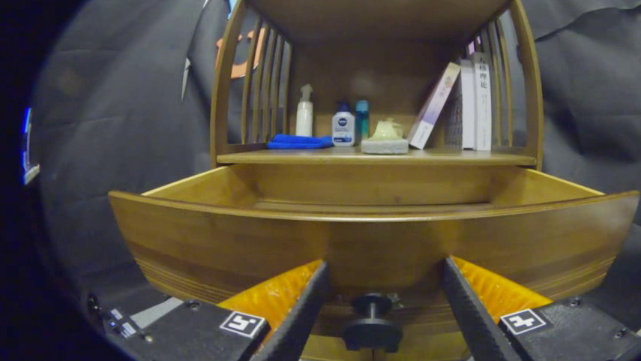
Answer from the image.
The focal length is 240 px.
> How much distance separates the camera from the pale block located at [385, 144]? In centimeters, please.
I'd say 34.7 cm.
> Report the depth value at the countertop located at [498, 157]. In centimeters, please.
The countertop located at [498, 157] sits about 28.6 cm away.
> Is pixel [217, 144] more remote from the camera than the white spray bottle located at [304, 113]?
no
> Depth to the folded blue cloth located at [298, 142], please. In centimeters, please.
About 56.1 cm from the camera.
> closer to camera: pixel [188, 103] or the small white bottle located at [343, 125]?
The small white bottle located at [343, 125], I think.
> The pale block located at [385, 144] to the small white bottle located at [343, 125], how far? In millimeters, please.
About 300 mm, straight-line.
